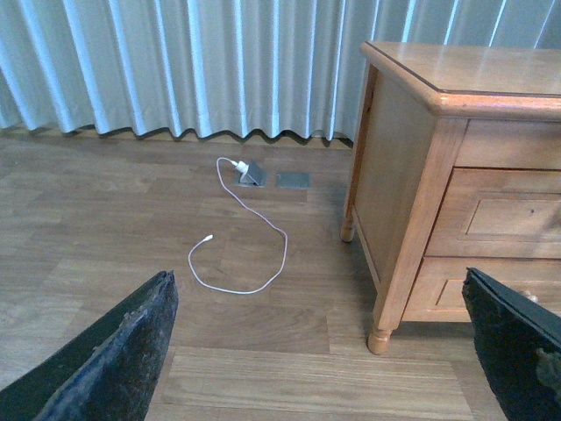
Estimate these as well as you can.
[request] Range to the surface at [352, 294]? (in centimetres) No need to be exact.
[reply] 83 centimeters.
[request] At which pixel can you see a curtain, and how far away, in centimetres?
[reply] [175, 61], 141 centimeters
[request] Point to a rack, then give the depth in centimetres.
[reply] Not found.
